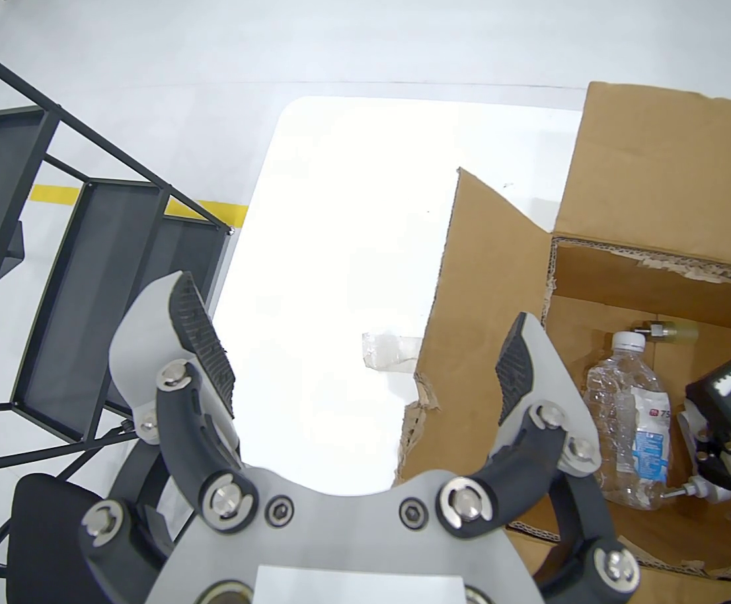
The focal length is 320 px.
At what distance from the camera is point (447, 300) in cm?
19.3

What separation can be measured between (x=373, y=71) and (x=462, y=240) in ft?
4.578

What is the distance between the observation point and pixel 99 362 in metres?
0.838

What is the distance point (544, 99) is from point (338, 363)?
1.253 metres

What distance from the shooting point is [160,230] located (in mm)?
1206

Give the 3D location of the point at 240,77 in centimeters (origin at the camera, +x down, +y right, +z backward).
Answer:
(-104.2, -57.6, -136.9)

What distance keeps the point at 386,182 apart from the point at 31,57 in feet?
9.953

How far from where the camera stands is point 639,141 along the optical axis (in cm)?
23.7

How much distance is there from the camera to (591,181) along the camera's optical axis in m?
0.251

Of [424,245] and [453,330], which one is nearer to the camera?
[453,330]

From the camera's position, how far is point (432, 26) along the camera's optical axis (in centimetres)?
125.5

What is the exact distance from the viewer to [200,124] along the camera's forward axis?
135.1cm

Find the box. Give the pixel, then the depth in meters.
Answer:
[659, 154], 0.236 meters

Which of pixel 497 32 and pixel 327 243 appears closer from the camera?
pixel 327 243

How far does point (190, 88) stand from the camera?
1.410 metres

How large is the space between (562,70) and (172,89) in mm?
1723

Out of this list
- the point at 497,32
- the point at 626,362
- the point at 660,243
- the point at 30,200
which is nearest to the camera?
the point at 660,243

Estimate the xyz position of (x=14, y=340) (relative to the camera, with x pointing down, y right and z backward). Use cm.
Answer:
(19.0, -169.0, -133.0)
